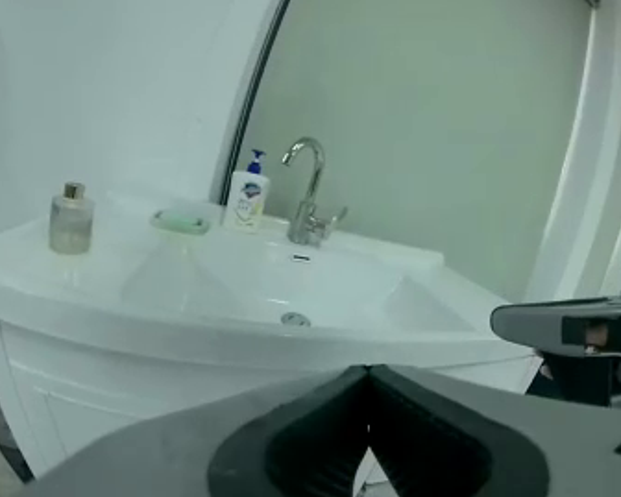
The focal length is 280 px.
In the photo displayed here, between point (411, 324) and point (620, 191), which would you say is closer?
point (411, 324)

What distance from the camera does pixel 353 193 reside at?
95.6 cm

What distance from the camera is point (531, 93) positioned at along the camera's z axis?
95.0cm

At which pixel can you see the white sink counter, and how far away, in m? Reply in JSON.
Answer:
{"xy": [137, 268], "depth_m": 0.436}

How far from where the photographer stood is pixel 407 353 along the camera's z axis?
358mm

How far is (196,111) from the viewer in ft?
2.188

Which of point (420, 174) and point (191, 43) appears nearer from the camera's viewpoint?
point (191, 43)

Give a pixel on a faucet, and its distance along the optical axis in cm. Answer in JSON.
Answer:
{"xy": [307, 193], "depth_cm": 71.6}

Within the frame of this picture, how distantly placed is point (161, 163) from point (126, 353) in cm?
54.3

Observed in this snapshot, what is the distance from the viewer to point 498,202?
1076 millimetres

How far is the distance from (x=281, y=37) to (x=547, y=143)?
1.334m

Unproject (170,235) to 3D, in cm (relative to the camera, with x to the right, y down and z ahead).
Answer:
(-31.4, -2.6, 61.2)

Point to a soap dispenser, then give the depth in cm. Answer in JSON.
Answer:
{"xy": [248, 189], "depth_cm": 66.1}

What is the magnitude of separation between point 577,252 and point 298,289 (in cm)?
146.5

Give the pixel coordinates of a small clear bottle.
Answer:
[71, 217]

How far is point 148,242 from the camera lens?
544 mm

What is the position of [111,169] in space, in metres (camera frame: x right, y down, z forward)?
(-0.537, -0.202, 0.673)

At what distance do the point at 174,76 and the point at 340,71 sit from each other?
1.699 feet

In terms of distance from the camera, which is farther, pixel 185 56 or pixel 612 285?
pixel 612 285

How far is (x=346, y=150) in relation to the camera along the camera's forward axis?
91.0 cm

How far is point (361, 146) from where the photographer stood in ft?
2.995
